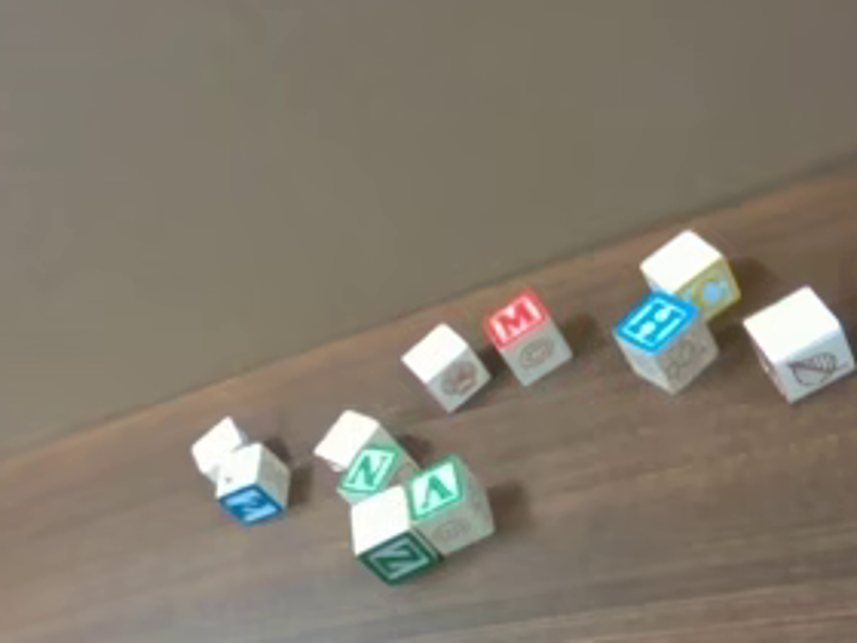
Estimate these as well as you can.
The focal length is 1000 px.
- Which direction, right or left from the camera's perspective, does the blue-lettered cube near [665, 341] travel if someone pushes it directly toward the pale wooden cube near [803, 347]?
- right
- If a detector's box for the blue-lettered cube near [665, 341] landed squarely on the pale wooden cube near [803, 347], is the box displaced to the right or left of where it belongs?
- right
